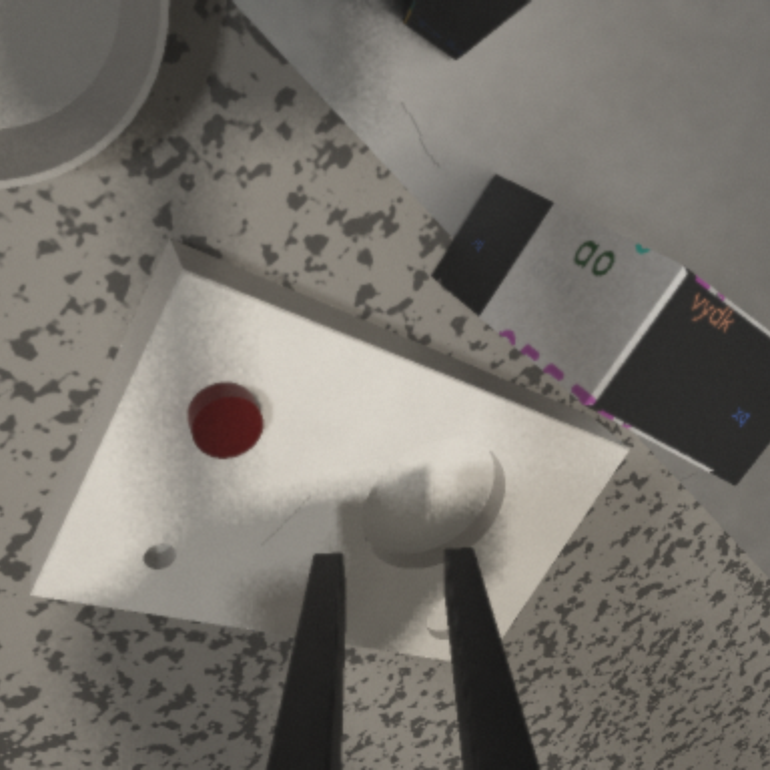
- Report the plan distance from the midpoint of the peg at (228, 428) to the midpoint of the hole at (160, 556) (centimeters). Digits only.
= 3.7
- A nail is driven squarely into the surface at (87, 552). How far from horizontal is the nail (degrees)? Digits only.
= 90
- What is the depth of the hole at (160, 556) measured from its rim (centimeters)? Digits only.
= 0.6
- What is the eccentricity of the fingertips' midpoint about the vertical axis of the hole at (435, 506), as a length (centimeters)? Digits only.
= 2.2
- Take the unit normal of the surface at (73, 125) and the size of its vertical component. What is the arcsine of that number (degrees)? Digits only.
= 14
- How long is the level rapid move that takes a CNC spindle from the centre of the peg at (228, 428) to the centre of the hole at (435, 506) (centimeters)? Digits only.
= 6.1
